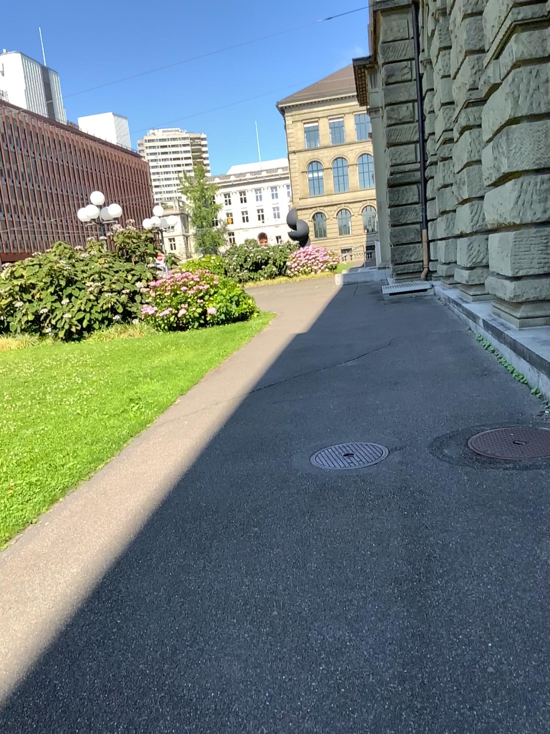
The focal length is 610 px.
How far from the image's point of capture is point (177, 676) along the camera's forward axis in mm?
2256

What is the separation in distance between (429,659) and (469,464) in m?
1.94

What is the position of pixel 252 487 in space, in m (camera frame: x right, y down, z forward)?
(-0.14, 0.85, 4.02)

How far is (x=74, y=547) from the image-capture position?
3.41m

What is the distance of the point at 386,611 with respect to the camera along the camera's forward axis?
8.14 feet

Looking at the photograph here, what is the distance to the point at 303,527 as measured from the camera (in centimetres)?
335

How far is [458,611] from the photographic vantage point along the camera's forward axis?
7.91ft

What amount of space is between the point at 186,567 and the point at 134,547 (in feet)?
1.38

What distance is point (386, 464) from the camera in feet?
13.6

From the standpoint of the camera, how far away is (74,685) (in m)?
2.28

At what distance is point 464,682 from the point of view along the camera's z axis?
2025mm

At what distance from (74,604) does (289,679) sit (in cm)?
118

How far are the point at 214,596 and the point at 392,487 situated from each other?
1.44 metres

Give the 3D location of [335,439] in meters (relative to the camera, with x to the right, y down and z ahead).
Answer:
(0.49, 0.63, 4.84)

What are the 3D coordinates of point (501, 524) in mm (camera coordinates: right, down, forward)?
(1151, 838, 3082)

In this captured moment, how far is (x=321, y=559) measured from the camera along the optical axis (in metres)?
2.98
